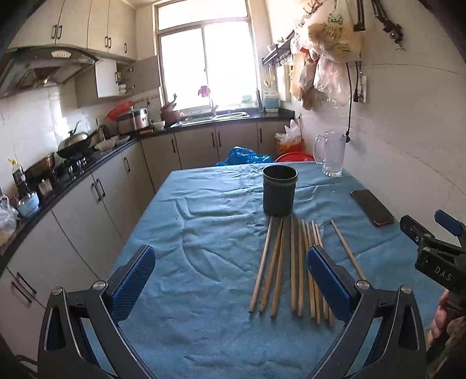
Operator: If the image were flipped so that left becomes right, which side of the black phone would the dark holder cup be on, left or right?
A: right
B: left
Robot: A: right
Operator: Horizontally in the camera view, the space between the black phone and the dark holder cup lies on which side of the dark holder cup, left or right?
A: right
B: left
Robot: A: right
